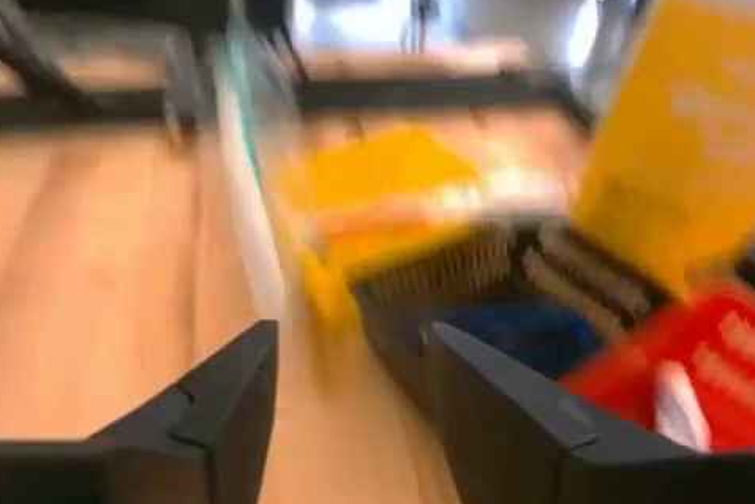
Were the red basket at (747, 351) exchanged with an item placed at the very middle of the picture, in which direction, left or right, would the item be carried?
Right
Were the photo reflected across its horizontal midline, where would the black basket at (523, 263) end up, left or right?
Right
